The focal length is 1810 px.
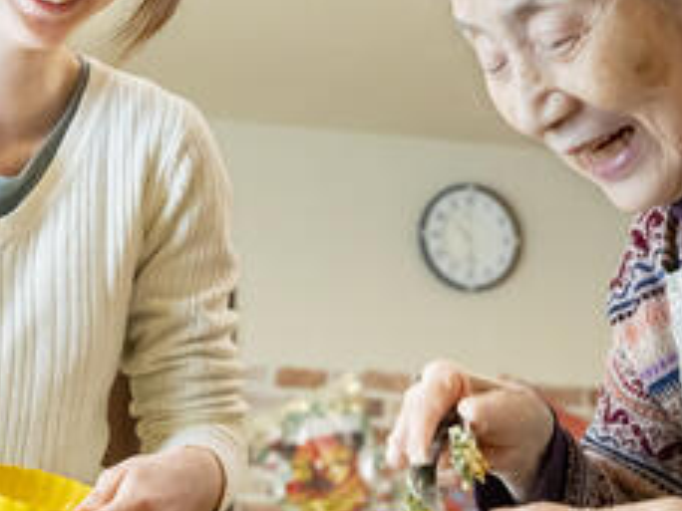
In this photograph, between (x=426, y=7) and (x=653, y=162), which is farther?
(x=426, y=7)

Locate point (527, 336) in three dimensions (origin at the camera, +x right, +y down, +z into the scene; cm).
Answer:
(61, 27, 597)

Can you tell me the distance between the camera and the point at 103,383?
1.55 meters

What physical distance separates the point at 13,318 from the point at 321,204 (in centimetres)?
432

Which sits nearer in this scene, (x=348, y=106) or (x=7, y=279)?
(x=7, y=279)

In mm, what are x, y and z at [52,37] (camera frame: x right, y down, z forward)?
(-250, -189, 1559)

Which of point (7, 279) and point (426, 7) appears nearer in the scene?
point (7, 279)

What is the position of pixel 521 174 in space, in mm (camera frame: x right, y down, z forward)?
(606, -271, 6091)

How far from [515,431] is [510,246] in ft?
15.2

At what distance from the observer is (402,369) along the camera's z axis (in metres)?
5.78

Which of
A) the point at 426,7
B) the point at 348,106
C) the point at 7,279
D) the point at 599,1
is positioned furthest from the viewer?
the point at 348,106

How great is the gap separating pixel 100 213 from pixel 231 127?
4211 millimetres

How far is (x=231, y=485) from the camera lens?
59.2 inches

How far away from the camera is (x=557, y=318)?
602 cm

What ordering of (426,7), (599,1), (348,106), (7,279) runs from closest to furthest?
1. (599,1)
2. (7,279)
3. (426,7)
4. (348,106)

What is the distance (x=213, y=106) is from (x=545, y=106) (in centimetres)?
435

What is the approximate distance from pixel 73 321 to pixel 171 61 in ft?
12.1

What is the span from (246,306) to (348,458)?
1.87 ft

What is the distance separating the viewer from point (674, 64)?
128cm

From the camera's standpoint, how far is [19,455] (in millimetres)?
1473

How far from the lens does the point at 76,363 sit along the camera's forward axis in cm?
151

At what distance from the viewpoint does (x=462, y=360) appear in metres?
5.91

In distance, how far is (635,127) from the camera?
130 cm
